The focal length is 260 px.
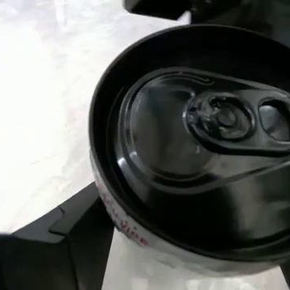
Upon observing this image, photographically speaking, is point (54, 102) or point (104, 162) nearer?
point (104, 162)

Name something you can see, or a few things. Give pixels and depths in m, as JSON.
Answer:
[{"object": "black-topped can", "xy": [229, 145], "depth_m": 0.067}]

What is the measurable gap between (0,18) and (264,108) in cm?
29.8

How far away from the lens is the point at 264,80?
0.265ft

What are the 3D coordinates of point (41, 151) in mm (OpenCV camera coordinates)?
(-82, 5, 216)

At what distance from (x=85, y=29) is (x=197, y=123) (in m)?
0.262

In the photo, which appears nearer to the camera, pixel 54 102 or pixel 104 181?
pixel 104 181

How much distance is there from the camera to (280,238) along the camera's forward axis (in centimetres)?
6.3

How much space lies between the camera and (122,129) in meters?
0.072

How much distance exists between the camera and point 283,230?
64 mm

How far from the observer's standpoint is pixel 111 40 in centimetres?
28.6

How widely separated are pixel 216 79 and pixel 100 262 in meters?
0.066

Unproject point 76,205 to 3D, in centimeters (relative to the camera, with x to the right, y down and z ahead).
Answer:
(-2.0, 1.8, 7.7)

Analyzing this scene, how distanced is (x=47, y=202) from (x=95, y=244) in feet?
0.442

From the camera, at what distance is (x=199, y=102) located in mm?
72

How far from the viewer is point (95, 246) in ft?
0.252

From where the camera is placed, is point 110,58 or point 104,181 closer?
point 104,181

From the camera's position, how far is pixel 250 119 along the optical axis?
7.0 cm
